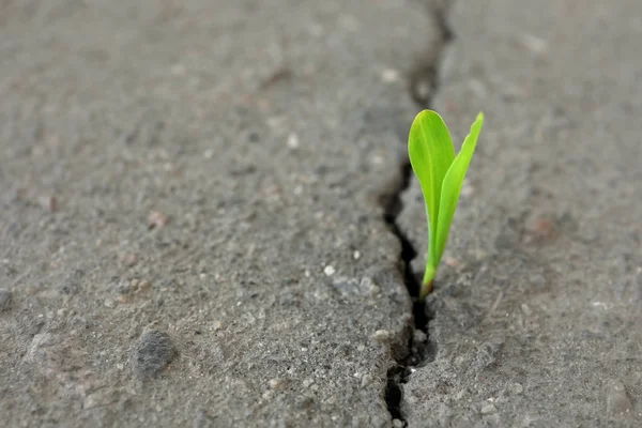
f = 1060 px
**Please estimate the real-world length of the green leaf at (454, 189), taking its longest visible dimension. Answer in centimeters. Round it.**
I'd say 4 cm.

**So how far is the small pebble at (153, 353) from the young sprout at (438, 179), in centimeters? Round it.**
Estimated: 9 cm.

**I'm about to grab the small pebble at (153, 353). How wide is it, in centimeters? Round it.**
Approximately 1 cm.

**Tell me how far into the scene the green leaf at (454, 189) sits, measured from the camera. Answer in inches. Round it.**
The green leaf at (454, 189) sits about 11 in away.

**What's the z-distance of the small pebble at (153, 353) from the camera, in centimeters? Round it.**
It's roughly 29 cm from the lens.

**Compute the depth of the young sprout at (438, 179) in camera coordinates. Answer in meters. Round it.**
About 0.29 m from the camera.

